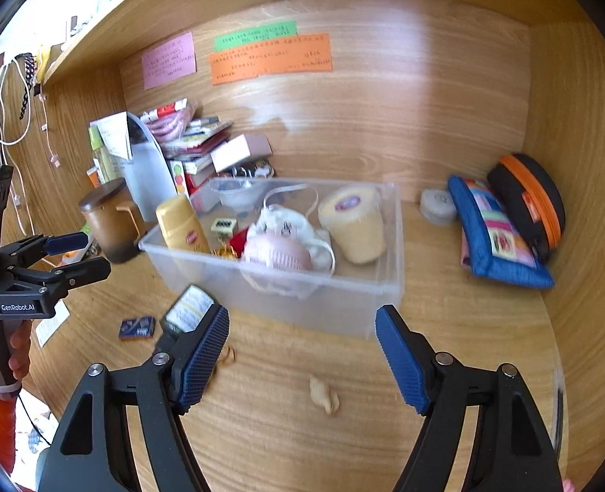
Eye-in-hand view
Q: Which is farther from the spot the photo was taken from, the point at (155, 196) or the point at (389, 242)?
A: The farther one is the point at (155, 196).
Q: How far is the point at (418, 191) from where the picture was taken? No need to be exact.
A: The depth is 369 mm.
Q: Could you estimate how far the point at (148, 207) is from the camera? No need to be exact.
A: Close to 394 mm.
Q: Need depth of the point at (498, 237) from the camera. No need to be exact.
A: Somewhere near 204 mm.
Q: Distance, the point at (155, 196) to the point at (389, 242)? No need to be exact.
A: I get 377 mm.
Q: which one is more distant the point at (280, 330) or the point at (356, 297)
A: It would be the point at (280, 330).
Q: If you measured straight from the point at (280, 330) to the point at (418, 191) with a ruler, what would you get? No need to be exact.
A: Around 308 mm.
